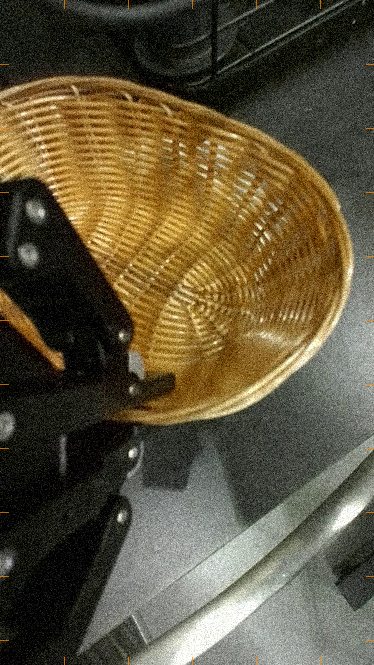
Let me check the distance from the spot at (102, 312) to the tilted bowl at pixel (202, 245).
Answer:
14.3 cm
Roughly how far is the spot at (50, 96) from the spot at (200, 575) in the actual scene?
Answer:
111.4 cm
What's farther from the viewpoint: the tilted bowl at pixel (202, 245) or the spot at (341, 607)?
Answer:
the spot at (341, 607)
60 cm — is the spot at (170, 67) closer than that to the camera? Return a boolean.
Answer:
true
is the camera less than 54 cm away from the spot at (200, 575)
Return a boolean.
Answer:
false
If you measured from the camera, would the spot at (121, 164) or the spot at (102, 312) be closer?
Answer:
the spot at (102, 312)
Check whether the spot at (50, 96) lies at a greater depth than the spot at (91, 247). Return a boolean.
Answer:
false
